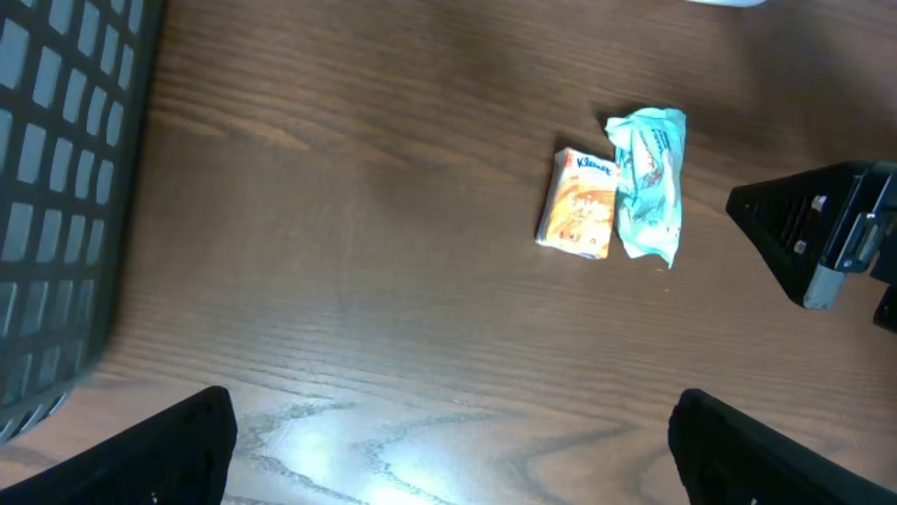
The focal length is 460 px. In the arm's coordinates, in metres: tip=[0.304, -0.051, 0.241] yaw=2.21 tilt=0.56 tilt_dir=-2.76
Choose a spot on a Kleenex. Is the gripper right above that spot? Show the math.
Kleenex: at (580, 204)
Where the gripper would land: (396, 325)
Gap right in the image ≈ 0.130 m
Gap up in the image ≈ 0.091 m
Image right, in the arm's axes = (cos(yaw), sin(yaw)) = (cos(2.21), sin(2.21)) = (-0.597, 0.803)
Image up, in the arm's axes = (-sin(yaw), cos(yaw)) = (-0.803, -0.597)
Move = gap right · image right + gap up · image up = 0.130 · (-0.597, 0.803) + 0.091 · (-0.803, -0.597) = (-0.151, 0.050) m
New position = tip + move = (0.304, -0.051) + (-0.151, 0.050) = (0.153, -0.001) m
Distance to move = √((-0.151)² + 0.050²) = 0.159 m
Lined up (within 0.02 m)? 0.159 ≥ 0.02, so no
